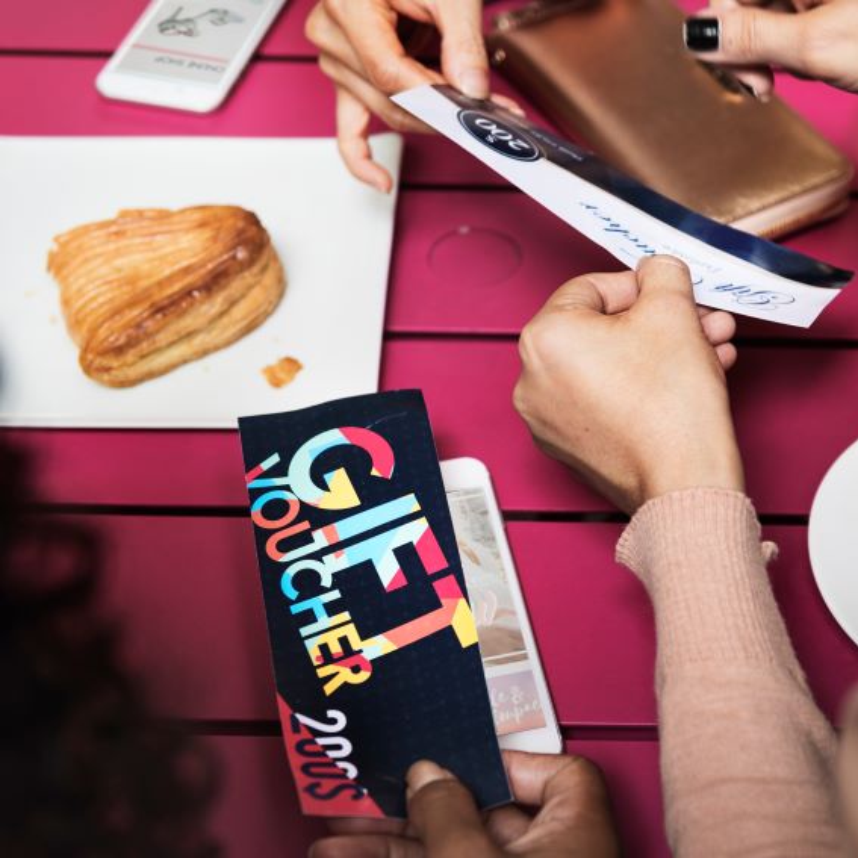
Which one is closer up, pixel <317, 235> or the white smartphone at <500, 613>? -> the white smartphone at <500, 613>
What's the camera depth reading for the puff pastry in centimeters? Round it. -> 73 centimeters
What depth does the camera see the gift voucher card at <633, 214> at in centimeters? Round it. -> 68 centimeters
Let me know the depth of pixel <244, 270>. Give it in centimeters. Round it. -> 73 centimeters
